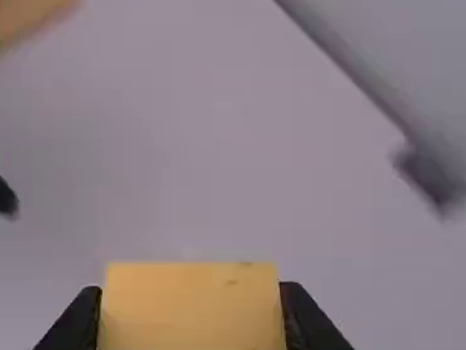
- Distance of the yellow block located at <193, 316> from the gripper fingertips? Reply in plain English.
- Around 0.011 m, I'd say.
